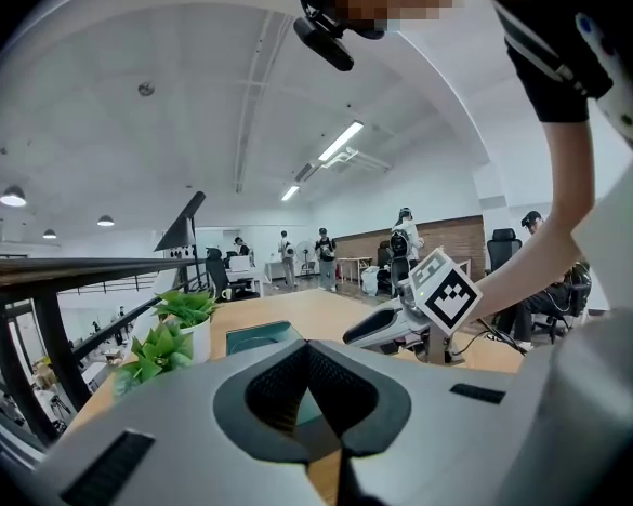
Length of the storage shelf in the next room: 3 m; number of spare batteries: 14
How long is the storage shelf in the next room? 3 m
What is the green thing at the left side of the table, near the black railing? Potted plants
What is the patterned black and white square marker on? The marker is on the device held by the person on the right.
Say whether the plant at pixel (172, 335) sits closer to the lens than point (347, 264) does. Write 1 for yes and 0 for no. 1
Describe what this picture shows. A wide-angle view from a gripper over a wooden table in a white-walled room, with a person's arm holding another device on the right and several people in the background.
